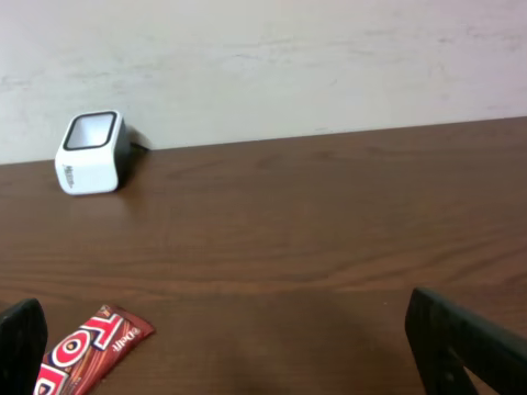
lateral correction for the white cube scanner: left
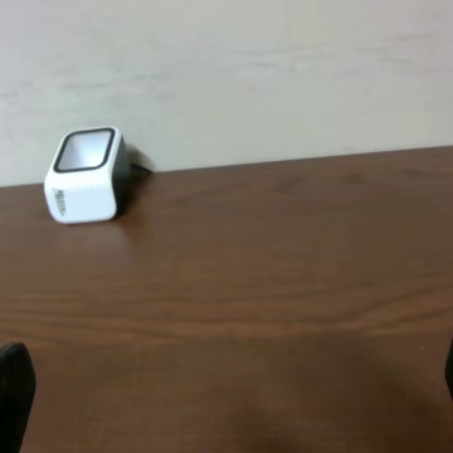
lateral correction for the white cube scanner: left
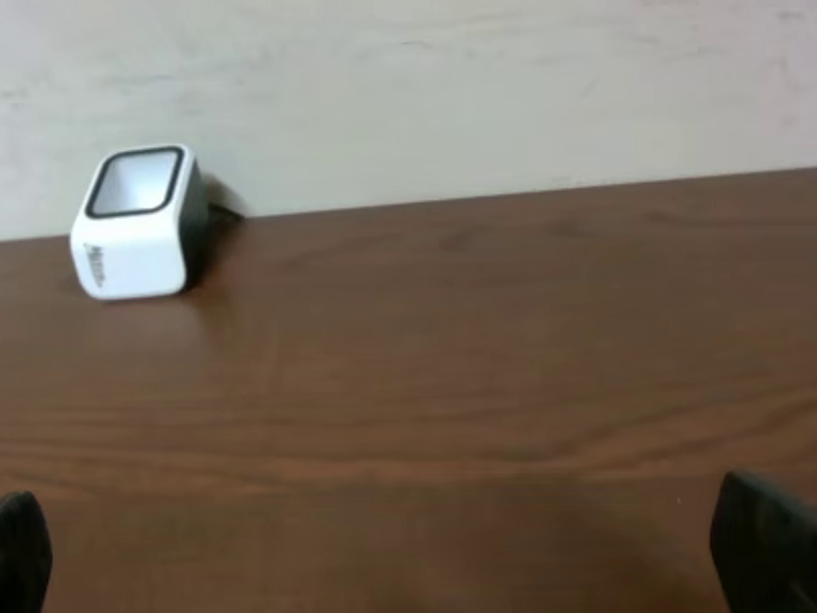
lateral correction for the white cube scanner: left
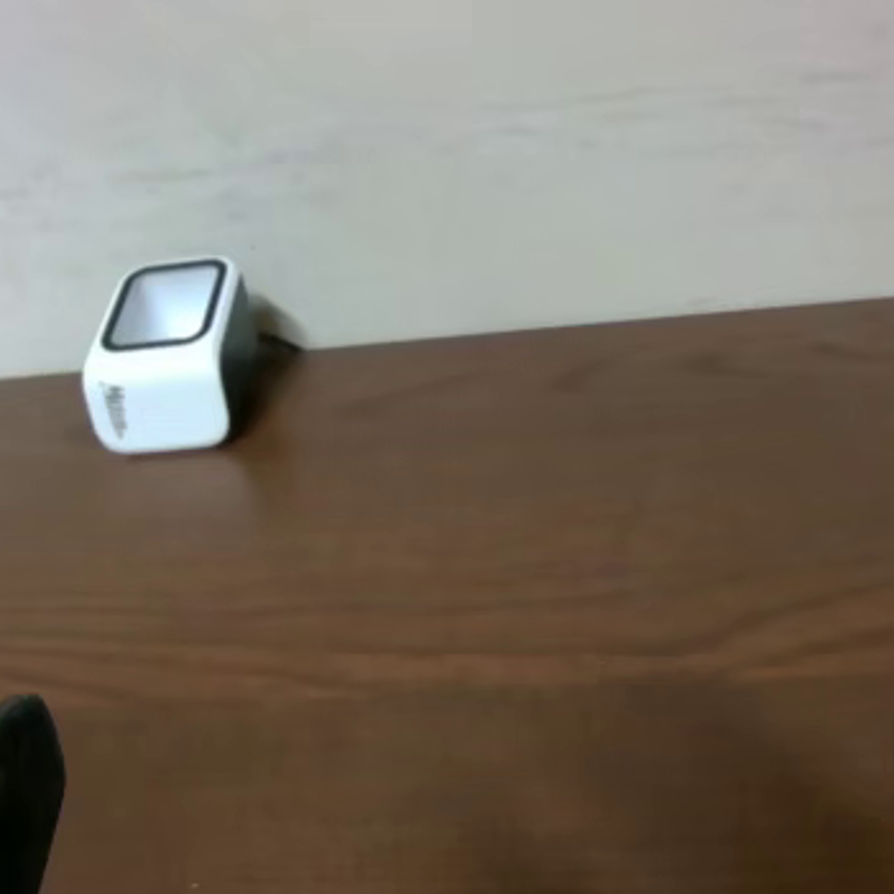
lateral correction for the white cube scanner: left
